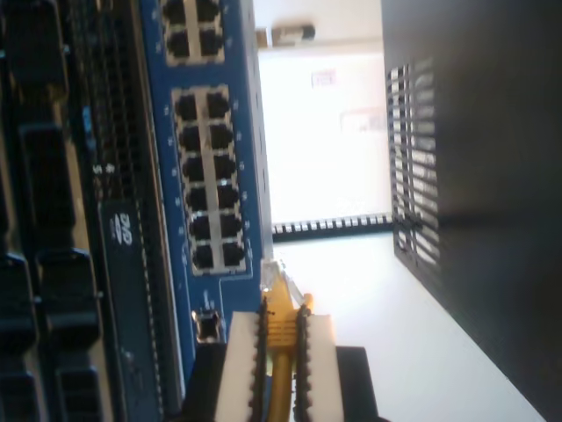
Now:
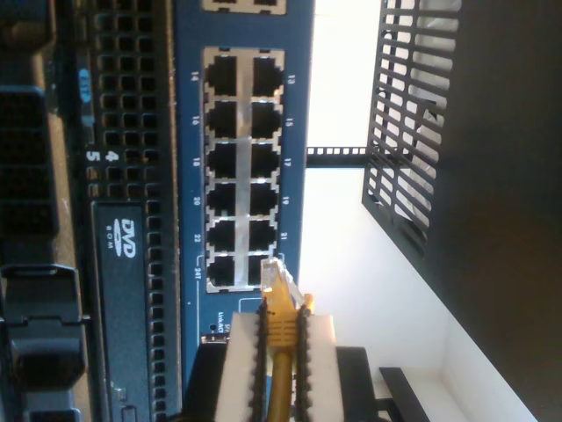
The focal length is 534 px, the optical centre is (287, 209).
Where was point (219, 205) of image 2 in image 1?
[195, 203]
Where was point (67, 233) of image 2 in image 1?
[81, 225]
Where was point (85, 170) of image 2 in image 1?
[92, 180]
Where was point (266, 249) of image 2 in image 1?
[235, 236]
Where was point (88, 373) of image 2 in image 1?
[103, 339]
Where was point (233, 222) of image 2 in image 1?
[207, 217]
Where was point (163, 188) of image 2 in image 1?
[147, 188]
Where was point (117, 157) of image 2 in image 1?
[113, 168]
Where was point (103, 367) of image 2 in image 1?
[115, 336]
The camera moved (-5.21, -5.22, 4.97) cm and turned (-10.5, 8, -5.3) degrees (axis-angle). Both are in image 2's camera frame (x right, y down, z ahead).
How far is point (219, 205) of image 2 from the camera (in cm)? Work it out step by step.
Match in image 1: (195, 203)
Lens distortion: small
Corrected for the turn = (195, 203) rotated by (10.5, -8, 5.3) degrees = (119, 89)
Disparity in y = 89 - 205 = -116 px
Pixels from centre = 89 - 209 = -120 px
Depth = (focal length × move down - pixels from centre × move ahead) / disparity = (534 × (-5.22) - (-120) × 4.97) / (-116) = (-2787.48 - (-596.4)) / (-116) = -2191.08 / (-116) = 18.9 cm
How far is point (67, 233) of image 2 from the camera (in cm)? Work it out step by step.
Match in image 1: (81, 225)
Lens distortion: small
Corrected for the turn = (81, 225) rotated by (10.5, -8, 5.3) degrees = (-10, 100)
Disparity in y = 100 - 233 = -133 px
Pixels from centre = 100 - 209 = -109 px
Depth = (focal length × move down - pixels from centre × move ahead) / disparity = (534 × (-5.22) - (-109) × 4.97) / (-133) = (-2787.48 - (-541.73)) / (-133) = -2245.75 / (-133) = 16.9 cm
